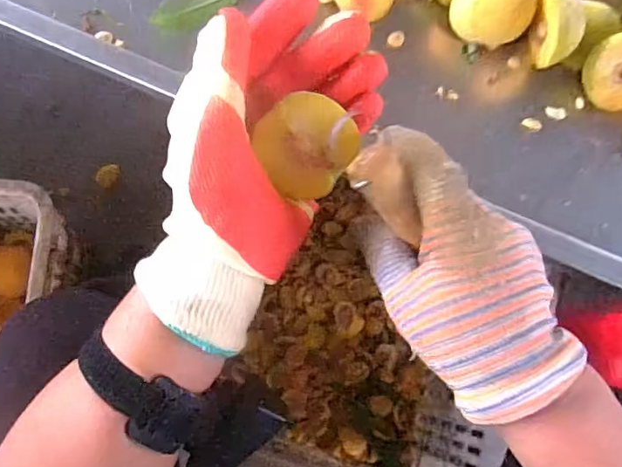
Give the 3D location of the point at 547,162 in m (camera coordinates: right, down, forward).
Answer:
(0.195, -0.061, 0.485)

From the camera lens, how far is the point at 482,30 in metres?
0.480

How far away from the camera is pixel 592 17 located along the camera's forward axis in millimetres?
490

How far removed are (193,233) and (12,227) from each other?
0.509 m

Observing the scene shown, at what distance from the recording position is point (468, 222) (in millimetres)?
285

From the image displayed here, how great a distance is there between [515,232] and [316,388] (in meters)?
0.489

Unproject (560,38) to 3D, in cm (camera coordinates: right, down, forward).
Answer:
(19.5, -15.8, 45.7)

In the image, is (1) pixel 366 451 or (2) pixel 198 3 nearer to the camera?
(2) pixel 198 3

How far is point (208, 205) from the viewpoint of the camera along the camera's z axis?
0.253 meters

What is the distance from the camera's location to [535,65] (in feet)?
1.610

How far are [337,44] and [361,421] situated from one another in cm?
55.9

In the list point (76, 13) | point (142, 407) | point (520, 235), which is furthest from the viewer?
point (76, 13)

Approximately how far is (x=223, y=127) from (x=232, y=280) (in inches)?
3.15

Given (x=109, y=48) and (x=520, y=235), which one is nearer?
(x=520, y=235)

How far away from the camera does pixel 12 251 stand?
0.637 metres

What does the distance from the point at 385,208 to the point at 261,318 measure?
47.6 centimetres

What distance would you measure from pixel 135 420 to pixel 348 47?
23.4 centimetres

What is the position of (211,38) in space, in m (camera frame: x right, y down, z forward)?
(-0.055, -0.105, 0.268)

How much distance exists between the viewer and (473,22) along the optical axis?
47.5cm

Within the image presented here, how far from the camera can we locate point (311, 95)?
287 mm

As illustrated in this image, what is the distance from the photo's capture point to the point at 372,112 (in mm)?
310

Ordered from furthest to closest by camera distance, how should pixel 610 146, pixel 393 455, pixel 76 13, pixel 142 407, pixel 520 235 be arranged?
pixel 393 455
pixel 610 146
pixel 76 13
pixel 520 235
pixel 142 407
